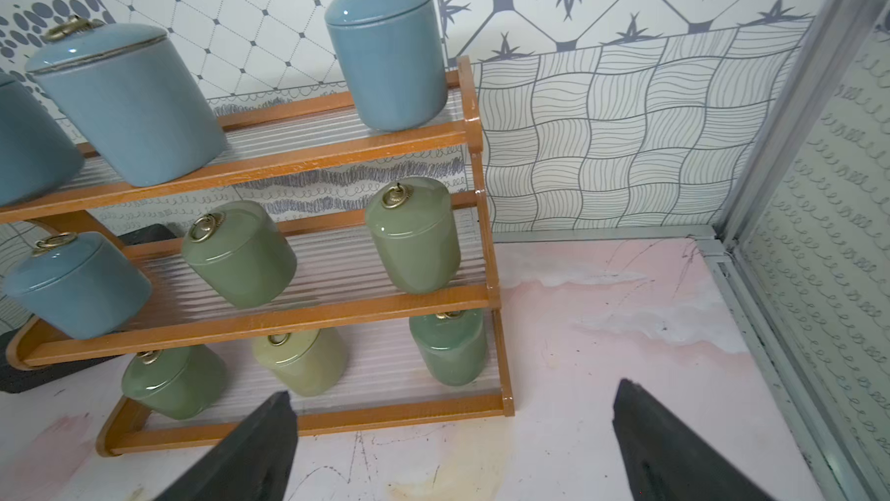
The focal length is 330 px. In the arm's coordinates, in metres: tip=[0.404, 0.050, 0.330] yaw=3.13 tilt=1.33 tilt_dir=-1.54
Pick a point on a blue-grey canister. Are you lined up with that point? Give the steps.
Blue-grey canister: pixel (112, 72)
Where the gripper would land if lowered vertically: below the image
Error right in the image ≈ -0.212 m
Error up in the image ≈ 0.175 m
Image right, in the arm's axes = (cos(yaw), sin(yaw)) = (cos(3.13), sin(3.13)) = (-1.000, 0.012)
Image up, in the arm's axes = (-sin(yaw), cos(yaw)) = (-0.012, -1.000)
Move = error right × image right + error up × image up = -0.212 × (-1.000, 0.012) + 0.175 × (-0.012, -1.000) = (0.210, -0.178) m
Goal = tip + move = (0.404, 0.050) + (0.210, -0.178) = (0.614, -0.128) m
Distance to move = √(0.210² + (-0.178)²) = 0.275 m
Lined up (within 0.02 m)? 0.275 ≥ 0.02, so no
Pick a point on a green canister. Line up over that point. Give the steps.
Green canister: pixel (234, 247)
Where the gripper would land if lowered vertically: below the image
Error right in the image ≈ -0.207 m
Error up in the image ≈ 0.164 m
Image right, in the arm's axes = (cos(yaw), sin(yaw)) = (cos(3.13), sin(3.13)) = (-1.000, 0.012)
Image up, in the arm's axes = (-sin(yaw), cos(yaw)) = (-0.012, -1.000)
Move = error right × image right + error up × image up = -0.207 × (-1.000, 0.012) + 0.164 × (-0.012, -1.000) = (0.205, -0.166) m
Goal = tip + move = (0.404, 0.050) + (0.205, -0.166) = (0.609, -0.116) m
Distance to move = √(0.205² + (-0.166)²) = 0.264 m
Lined up already (within 0.02 m)? 0.264 ≥ 0.02, so no
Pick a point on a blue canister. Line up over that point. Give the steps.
Blue canister: pixel (379, 17)
Where the gripper would land if lowered vertically: below the image
Error right in the image ≈ -0.036 m
Error up in the image ≈ 0.185 m
Image right, in the arm's axes = (cos(yaw), sin(yaw)) = (cos(3.13), sin(3.13)) = (-1.000, 0.012)
Image up, in the arm's axes = (-sin(yaw), cos(yaw)) = (-0.012, -1.000)
Move = error right × image right + error up × image up = -0.036 × (-1.000, 0.012) + 0.185 × (-0.012, -1.000) = (0.034, -0.185) m
Goal = tip + move = (0.404, 0.050) + (0.034, -0.185) = (0.438, -0.135) m
Distance to move = √(0.034² + (-0.185)²) = 0.188 m
Lined up already (within 0.02 m)? 0.188 ≥ 0.02, so no
